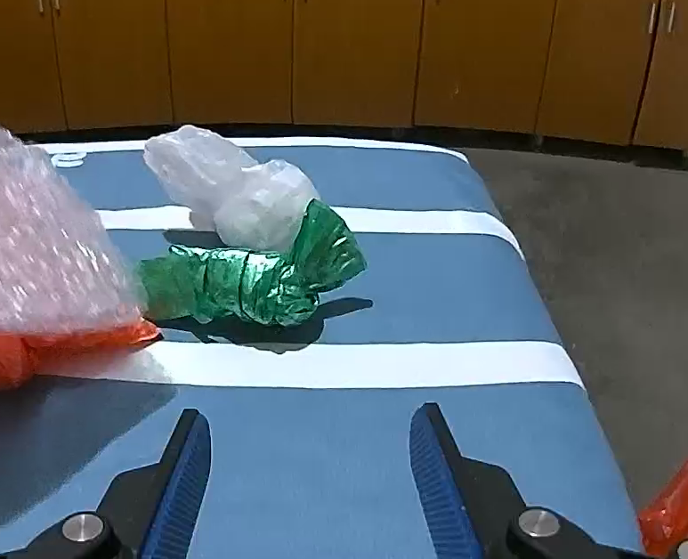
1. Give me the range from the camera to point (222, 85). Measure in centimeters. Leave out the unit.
156.7
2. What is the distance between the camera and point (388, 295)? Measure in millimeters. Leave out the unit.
298
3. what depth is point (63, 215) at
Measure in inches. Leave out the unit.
8.2
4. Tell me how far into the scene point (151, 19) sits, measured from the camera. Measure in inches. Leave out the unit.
55.9
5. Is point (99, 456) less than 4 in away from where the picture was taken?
no
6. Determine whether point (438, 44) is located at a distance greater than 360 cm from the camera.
no
